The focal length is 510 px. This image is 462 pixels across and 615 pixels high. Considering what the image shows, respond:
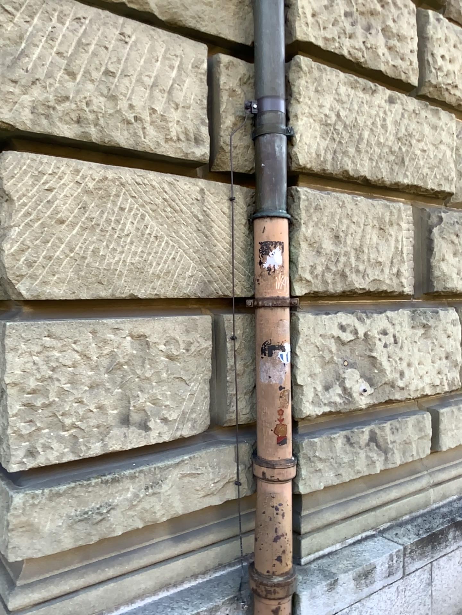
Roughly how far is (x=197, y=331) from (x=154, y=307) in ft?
0.61

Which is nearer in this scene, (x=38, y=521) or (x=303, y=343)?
(x=38, y=521)

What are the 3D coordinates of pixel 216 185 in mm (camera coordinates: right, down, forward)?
(-51, -443, 1942)

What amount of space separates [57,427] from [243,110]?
54.0 inches

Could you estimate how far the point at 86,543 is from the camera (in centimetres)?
163

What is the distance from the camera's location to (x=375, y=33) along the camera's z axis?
7.59 ft

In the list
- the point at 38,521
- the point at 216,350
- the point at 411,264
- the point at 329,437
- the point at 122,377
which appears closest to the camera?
the point at 38,521

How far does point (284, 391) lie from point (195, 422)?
14.0 inches

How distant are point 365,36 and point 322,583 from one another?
2.29 metres

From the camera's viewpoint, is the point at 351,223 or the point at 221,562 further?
the point at 351,223

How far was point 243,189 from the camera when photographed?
2.01 metres

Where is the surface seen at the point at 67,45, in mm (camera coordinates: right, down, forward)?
(-509, -800, 1593)

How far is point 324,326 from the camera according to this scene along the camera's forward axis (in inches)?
81.5

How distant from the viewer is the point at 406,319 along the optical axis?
7.81 feet

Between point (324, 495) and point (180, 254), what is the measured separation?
1180mm

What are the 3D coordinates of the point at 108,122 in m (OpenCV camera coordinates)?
(-0.40, -0.59, 1.67)

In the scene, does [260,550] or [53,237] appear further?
[260,550]

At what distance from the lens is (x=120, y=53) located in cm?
169

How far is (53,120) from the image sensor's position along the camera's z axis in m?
1.57

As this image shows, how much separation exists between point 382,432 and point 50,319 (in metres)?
1.50

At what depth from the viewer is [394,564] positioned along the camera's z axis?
2.14 meters

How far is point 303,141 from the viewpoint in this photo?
6.66ft

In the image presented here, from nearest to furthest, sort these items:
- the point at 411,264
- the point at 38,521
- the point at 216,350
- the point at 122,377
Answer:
the point at 38,521, the point at 122,377, the point at 216,350, the point at 411,264
